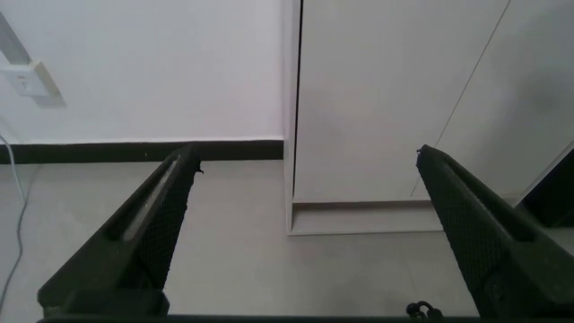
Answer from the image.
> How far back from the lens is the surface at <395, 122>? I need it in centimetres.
41cm
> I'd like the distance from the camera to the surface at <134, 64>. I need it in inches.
22in
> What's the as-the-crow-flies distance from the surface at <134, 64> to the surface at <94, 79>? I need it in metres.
0.09m
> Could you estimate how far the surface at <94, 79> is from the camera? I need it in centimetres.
58cm
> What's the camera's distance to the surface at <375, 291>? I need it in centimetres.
54cm
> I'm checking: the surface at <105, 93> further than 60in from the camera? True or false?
false
